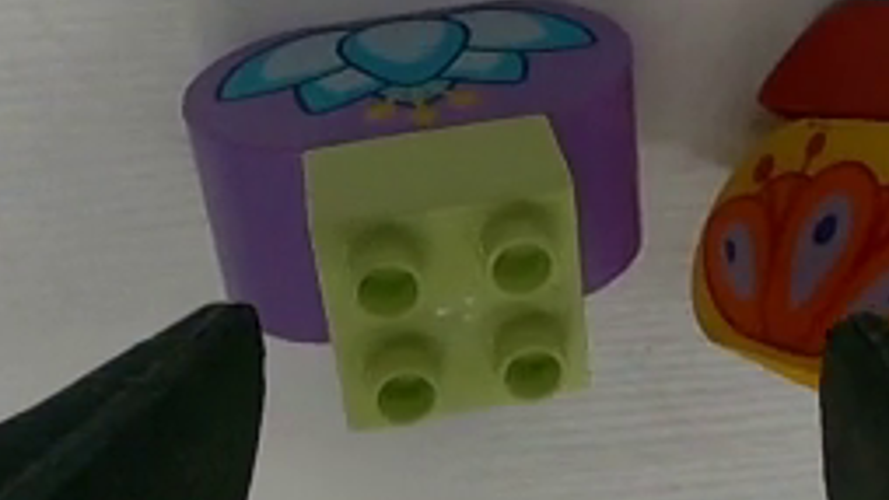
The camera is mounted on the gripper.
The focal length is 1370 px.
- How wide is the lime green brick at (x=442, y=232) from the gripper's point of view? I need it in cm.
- 3.0 cm.
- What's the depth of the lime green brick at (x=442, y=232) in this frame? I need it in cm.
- 16.1 cm.
